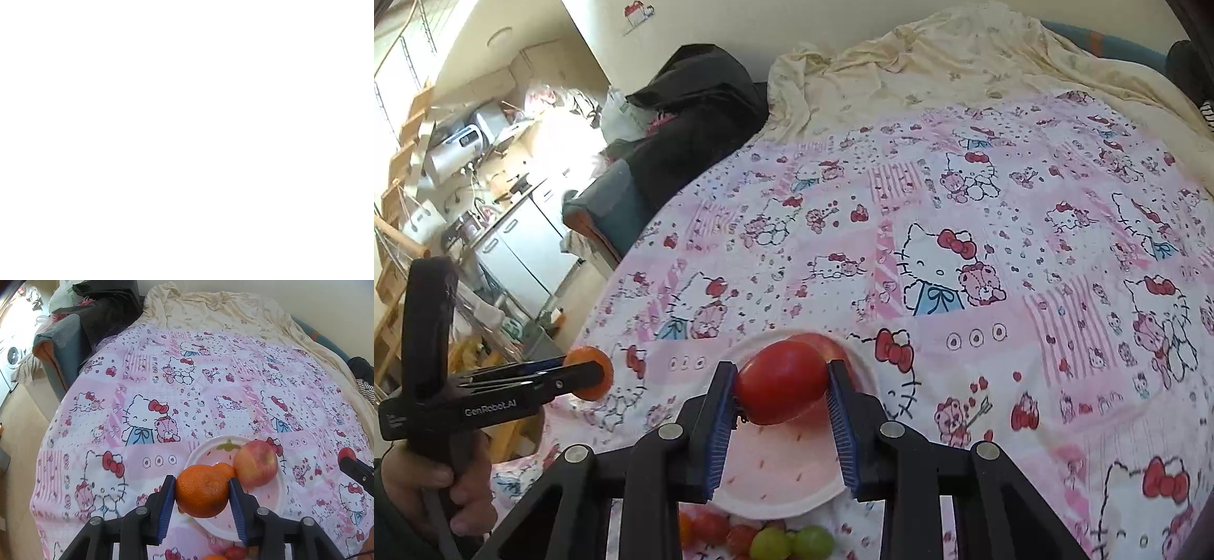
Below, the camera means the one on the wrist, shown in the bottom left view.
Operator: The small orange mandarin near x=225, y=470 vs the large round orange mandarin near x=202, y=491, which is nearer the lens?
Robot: The large round orange mandarin.
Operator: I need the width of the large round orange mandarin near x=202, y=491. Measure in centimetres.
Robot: Roughly 3.7 centimeters.
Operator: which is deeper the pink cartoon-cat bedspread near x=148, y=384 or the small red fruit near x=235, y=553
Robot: The pink cartoon-cat bedspread.
